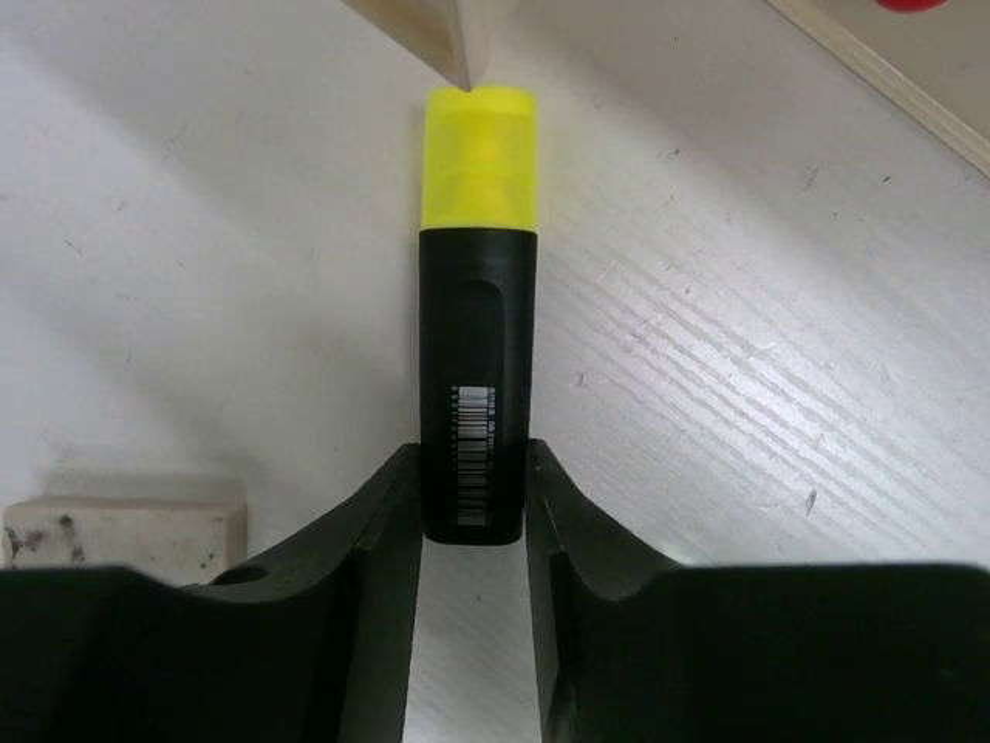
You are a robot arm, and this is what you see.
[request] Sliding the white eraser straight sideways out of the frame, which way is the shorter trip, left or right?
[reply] left
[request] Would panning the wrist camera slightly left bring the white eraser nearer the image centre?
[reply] yes
